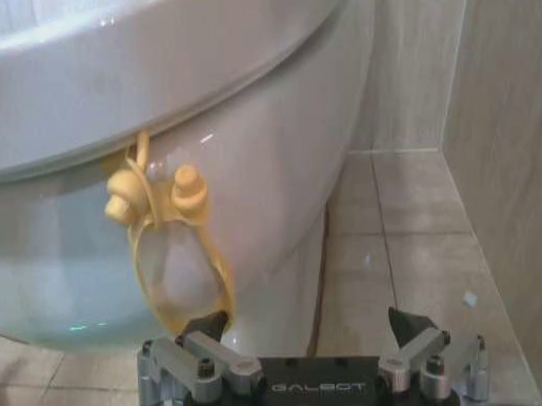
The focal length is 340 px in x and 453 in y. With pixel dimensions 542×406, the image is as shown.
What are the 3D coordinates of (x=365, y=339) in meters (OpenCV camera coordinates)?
(0.144, 0.156, 0.505)

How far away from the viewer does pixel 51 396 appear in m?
0.492

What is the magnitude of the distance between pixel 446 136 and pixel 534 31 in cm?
30.2

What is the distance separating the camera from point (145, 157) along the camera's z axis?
14.3 centimetres

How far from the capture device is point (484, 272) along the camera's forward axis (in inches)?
21.59

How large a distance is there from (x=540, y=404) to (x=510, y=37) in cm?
39.5

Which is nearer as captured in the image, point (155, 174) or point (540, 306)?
point (155, 174)

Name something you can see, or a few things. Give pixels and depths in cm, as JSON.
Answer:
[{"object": "toilet bowl", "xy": [114, 264], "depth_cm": 16.6}]

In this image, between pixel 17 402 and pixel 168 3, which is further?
pixel 17 402

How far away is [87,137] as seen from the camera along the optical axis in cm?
13.5

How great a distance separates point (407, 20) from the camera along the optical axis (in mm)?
680

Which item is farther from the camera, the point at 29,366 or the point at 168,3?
the point at 29,366

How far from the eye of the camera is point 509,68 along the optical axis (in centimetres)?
49.8

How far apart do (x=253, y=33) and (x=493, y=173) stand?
54.0cm

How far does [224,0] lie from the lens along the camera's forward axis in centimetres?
14.4

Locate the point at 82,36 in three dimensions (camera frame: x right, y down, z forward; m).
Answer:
(-0.065, -0.043, 0.124)

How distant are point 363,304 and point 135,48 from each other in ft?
1.621

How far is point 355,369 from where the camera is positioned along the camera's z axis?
12.9 cm
